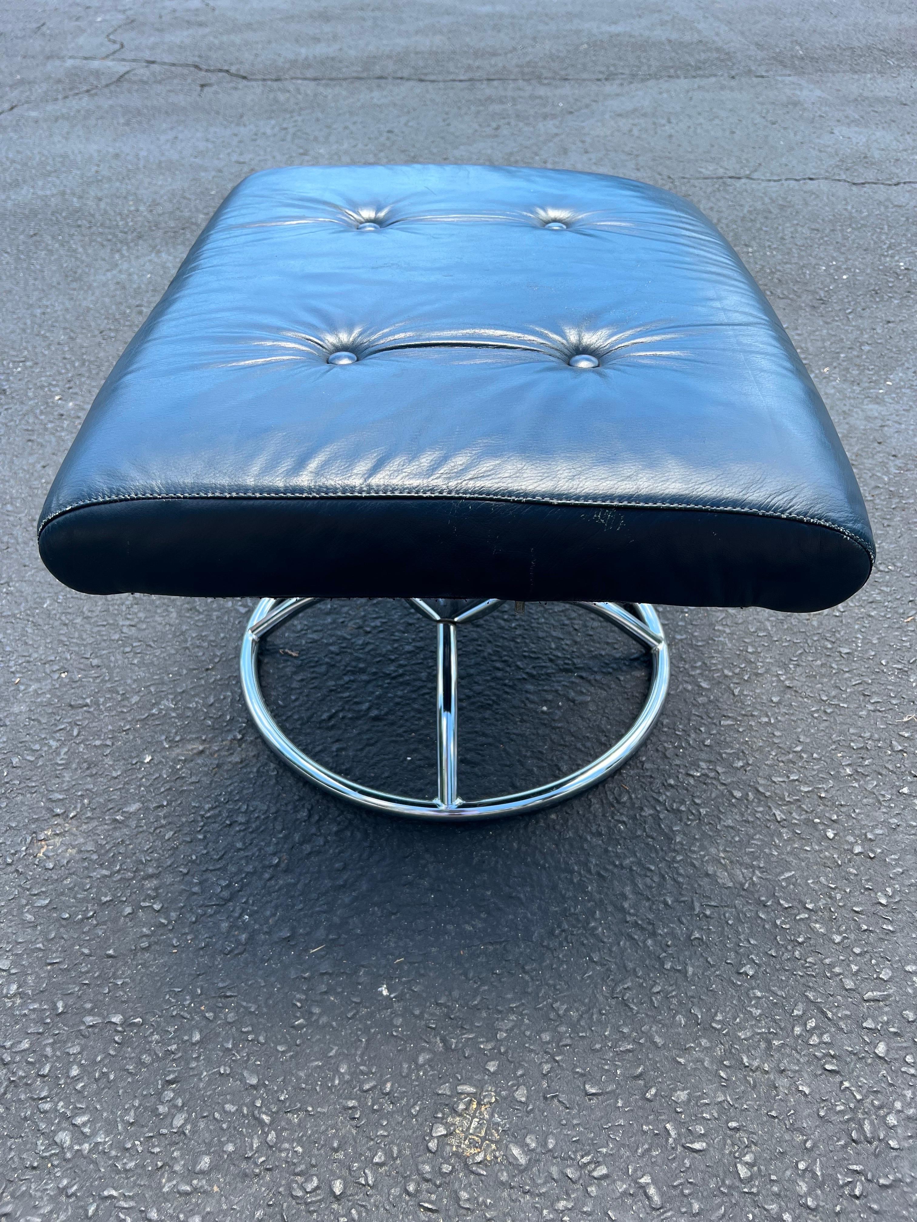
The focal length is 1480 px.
**Question:** The leather side panel or the circular chrome ring: which one is farther away from the camera?
**Answer:** circular chrome ring

**Question:** Can you estimate how long the circular chrome ring is, in inches? Digits only.
**Answer:** 14.5

**Question:** What length does the leather side panel have, in inches? Digits only.
**Answer:** 22.8

